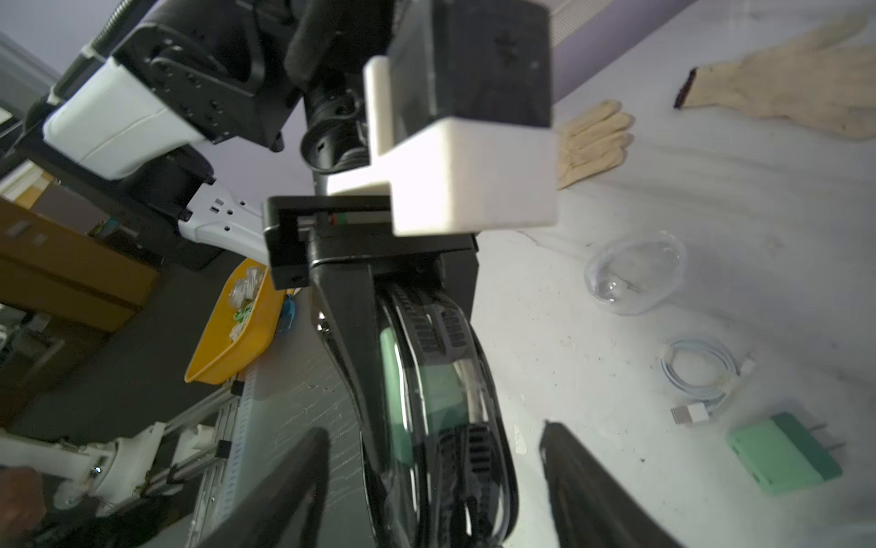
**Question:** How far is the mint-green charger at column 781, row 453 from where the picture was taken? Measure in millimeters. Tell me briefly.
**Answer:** Looks like 227 mm.

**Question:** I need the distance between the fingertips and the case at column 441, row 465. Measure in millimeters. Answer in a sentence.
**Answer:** It's 17 mm.

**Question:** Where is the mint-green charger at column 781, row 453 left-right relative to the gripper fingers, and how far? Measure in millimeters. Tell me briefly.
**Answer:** Something like 257 mm to the right.

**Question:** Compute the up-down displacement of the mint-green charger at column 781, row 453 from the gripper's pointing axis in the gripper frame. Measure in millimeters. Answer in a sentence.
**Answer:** Offset is 128 mm down.

